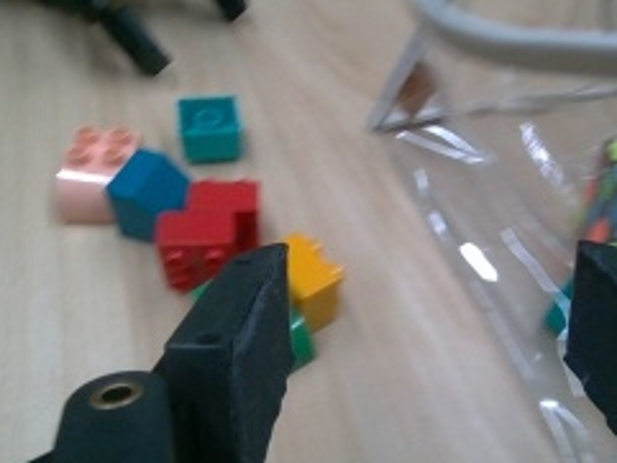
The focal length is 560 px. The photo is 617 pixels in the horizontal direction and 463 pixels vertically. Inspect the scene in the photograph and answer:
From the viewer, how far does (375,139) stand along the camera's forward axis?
340 mm

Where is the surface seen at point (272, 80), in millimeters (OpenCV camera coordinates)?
(-22, -99, 375)

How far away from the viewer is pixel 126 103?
35.1cm

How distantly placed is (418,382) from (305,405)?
49mm

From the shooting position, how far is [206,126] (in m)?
0.308

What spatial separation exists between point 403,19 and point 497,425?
0.332 meters

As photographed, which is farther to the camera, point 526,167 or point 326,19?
point 326,19

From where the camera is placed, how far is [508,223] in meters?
0.297

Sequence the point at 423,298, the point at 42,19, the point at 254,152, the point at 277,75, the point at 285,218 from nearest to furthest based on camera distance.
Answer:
the point at 423,298 → the point at 285,218 → the point at 254,152 → the point at 277,75 → the point at 42,19

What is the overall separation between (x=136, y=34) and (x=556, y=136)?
0.879ft

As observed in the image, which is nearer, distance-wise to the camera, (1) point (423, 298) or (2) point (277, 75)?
(1) point (423, 298)

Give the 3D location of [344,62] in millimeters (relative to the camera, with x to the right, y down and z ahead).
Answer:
(26, -118, 393)

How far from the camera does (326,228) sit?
291 millimetres

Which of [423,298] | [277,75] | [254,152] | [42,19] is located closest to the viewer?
[423,298]

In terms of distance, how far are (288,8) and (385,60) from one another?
9.4 centimetres

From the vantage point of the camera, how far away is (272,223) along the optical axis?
0.292 m

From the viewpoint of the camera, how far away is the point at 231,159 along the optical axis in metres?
0.321

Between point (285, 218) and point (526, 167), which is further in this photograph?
point (526, 167)

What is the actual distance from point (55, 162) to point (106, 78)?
7.9 centimetres

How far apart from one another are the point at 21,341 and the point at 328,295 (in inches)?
5.01

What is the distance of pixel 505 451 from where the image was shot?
0.215 m

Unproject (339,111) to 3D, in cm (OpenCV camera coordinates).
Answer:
(2.1, -7.6, 35.6)

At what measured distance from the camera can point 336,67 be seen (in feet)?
1.278
